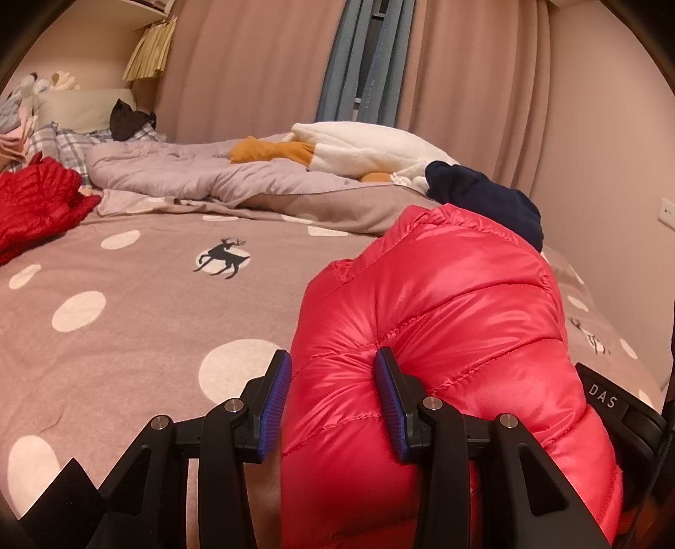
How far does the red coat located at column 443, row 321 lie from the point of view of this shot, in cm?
10.9 cm or so.
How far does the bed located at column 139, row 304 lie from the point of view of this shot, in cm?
18.8 cm or so.
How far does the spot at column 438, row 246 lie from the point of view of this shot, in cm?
13.3 cm or so.
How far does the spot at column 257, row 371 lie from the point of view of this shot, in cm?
16.8 cm or so.
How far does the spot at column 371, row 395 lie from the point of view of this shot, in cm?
9.9 cm or so.
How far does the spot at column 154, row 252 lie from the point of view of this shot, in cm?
27.0 cm or so.
